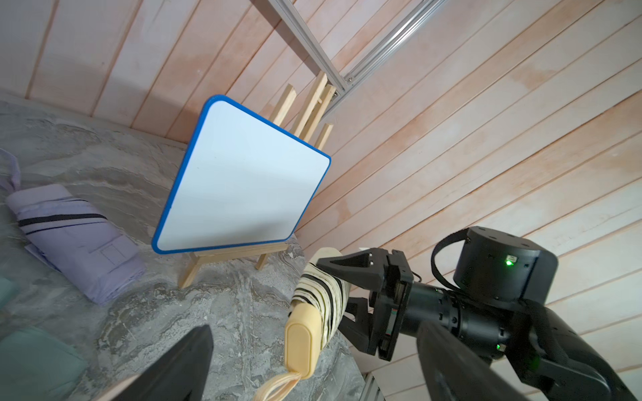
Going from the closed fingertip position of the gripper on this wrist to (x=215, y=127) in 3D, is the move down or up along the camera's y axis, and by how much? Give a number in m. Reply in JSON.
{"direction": "up", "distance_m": 0.134}

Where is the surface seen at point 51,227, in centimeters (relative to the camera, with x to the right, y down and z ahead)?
(-31.1, 2.4, 26.4)

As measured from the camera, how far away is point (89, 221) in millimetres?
291

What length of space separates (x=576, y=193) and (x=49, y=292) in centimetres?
92.4

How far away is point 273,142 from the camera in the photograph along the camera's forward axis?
33.6 cm

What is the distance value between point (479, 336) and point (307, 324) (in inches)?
6.74

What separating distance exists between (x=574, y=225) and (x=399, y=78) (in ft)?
1.743

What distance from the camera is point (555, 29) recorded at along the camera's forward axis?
50.3cm

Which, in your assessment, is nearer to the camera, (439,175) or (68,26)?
(68,26)

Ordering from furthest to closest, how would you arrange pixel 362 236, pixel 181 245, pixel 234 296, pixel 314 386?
pixel 362 236 → pixel 314 386 → pixel 234 296 → pixel 181 245

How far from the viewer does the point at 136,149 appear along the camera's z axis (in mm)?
448

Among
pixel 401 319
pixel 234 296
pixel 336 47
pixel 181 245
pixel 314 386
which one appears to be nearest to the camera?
pixel 401 319

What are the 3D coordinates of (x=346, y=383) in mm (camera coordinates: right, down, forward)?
(80, 417, 562)

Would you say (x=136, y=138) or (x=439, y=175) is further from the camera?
(x=439, y=175)

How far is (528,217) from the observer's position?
1.742 feet

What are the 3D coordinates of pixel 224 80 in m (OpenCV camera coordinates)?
(-0.206, -0.267, 0.512)

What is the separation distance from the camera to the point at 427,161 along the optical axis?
0.625 metres

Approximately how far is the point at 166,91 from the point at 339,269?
493mm

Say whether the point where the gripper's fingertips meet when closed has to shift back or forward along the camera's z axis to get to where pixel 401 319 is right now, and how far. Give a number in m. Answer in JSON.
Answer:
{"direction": "forward", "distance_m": 0.128}

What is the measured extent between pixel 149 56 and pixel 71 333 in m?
0.415

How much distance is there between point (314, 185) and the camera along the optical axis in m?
0.492

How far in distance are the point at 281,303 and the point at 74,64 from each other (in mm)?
553

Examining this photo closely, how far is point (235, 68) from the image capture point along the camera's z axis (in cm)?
50.4

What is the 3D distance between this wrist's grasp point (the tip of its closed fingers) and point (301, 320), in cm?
10.3

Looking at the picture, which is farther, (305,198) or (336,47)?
(336,47)

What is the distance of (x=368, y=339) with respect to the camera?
23.8 cm

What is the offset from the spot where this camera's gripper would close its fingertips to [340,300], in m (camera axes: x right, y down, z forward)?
(0.026, 0.044, 0.141)
